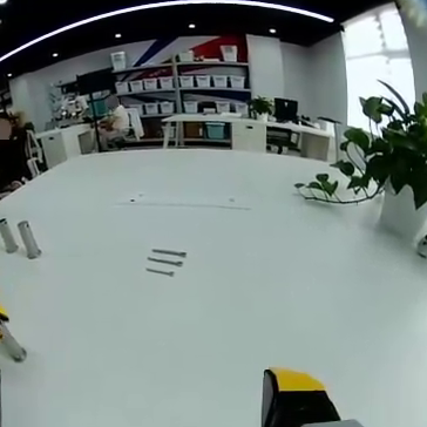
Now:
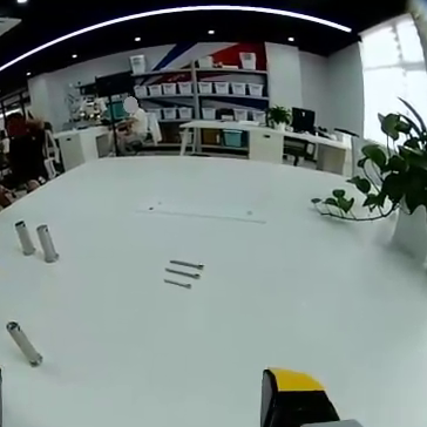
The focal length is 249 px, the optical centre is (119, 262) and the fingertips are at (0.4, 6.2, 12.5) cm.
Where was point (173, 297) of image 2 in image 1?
[157, 286]
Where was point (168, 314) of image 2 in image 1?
[152, 303]
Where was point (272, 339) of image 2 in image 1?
[260, 326]
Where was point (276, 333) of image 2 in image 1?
[263, 320]
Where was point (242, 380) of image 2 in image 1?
[231, 370]
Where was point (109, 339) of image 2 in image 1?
[94, 331]
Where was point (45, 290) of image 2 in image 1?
[29, 286]
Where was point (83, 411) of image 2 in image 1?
[72, 405]
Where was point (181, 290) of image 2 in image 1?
[164, 278]
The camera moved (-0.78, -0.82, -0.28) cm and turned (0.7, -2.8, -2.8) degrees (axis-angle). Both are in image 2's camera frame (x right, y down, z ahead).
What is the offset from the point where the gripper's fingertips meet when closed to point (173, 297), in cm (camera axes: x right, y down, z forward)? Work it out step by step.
In image 1: (157, 286)
Lens distortion: small
With the camera's turn undone = (157, 286) rotated by (-0.7, 2.8, 2.8) degrees = (168, 291)
Disparity in y = 291 − 297 = -6 px, too small to triangulate
Estimated depth ≈ 31.5 cm
Right of the camera = (x − centre x) × depth / focal length = (173 − 119) × 31.5 / 249 = 6.8 cm
Down from the camera = (y − centre y) × depth / focal length = (297 − 262) × 31.5 / 249 = 4.4 cm
Offset = (right, down, depth) − fingertips = (6.8, 4.4, 31.5) − (0.4, 6.2, 12.5) = (6.4, -1.8, 19.0) cm
Between the fingers? no
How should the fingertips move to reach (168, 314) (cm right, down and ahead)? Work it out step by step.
In image 1: (152, 303)
Lens distortion: small
With the camera's turn undone = (152, 303) rotated by (-0.7, 2.8, 2.8) degrees = (162, 308)
Disparity in x = 162 − 168 = -6 px, too small to triangulate
Estimated depth ≈ 29.1 cm
Right of the camera ≈ 5.8 cm
Down from the camera ≈ 6.3 cm
Offset = (right, down, depth) − fingertips = (5.8, 6.3, 29.1) − (0.4, 6.2, 12.5) = (5.4, 0.1, 16.6) cm
Between the fingers? no
